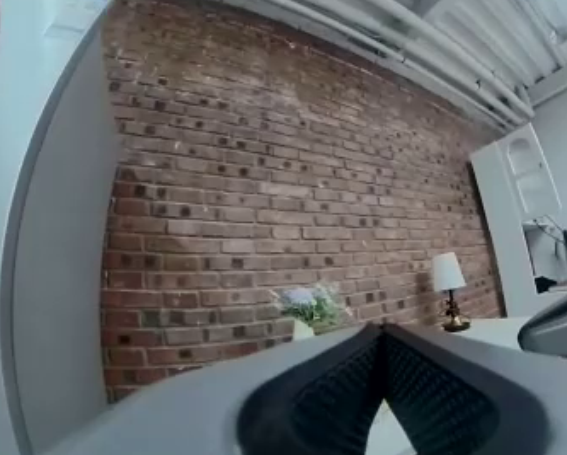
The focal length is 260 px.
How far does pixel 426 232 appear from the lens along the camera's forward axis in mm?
1285

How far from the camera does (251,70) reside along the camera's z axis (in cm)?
115.1

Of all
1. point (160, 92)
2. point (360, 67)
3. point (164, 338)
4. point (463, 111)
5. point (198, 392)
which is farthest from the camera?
point (463, 111)

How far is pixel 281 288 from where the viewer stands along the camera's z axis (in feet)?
3.195

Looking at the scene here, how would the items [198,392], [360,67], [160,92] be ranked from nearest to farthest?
[198,392], [160,92], [360,67]

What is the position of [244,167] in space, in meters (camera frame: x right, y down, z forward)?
(-0.160, -0.232, 1.035)

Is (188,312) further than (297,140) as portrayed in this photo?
No

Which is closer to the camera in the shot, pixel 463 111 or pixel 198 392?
pixel 198 392

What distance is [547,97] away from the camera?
5.066ft

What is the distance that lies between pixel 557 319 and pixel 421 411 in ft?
0.621

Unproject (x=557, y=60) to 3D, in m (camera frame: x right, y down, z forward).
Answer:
(2.641, -1.724, 1.282)

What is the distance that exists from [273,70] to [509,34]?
2098mm

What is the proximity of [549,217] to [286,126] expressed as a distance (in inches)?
83.15

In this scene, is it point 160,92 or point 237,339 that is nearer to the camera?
point 237,339

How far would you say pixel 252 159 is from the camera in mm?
1055

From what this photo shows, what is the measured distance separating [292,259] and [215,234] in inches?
11.67

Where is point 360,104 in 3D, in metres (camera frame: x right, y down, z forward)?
(0.416, -0.720, 1.349)

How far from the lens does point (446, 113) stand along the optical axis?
1709 millimetres

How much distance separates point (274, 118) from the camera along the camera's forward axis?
1.136 m

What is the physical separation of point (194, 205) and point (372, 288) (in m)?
0.796

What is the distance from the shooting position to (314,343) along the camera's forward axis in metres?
0.094

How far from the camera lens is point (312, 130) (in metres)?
1.191

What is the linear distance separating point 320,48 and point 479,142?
1686 millimetres
